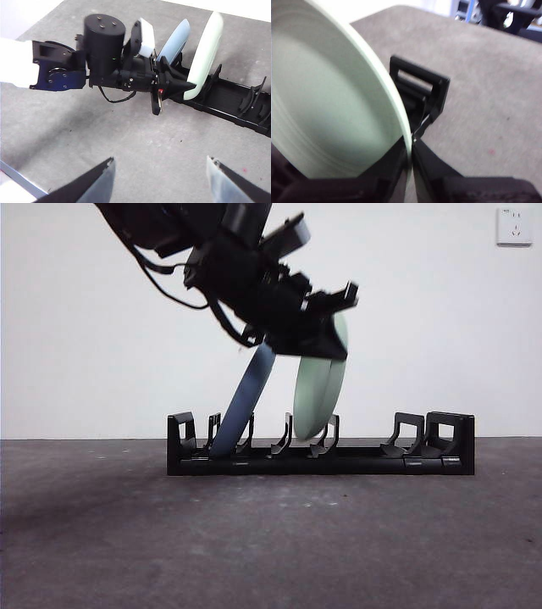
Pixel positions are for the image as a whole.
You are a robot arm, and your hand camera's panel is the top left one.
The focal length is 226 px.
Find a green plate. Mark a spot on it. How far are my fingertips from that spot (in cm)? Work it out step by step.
Where the fingertips would meet: at (164, 162), depth ≈ 13.4 cm
Green plate: at (206, 50), depth ≈ 42.8 cm
Ahead = object depth - fingertip depth = 42.8 - 13.4 = 29.4 cm
Right of the fingertips ≈ 7.7 cm
Down from the fingertips ≈ -15.6 cm
Total distance = √(ahead² + right² + down²) = √(29.4² + 7.7² + (-15.6)²) = 34.2 cm
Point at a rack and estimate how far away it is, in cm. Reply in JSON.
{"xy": [241, 107], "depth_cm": 57.2}
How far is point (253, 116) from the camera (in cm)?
56.4
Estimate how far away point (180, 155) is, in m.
0.541
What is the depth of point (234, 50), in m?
0.707
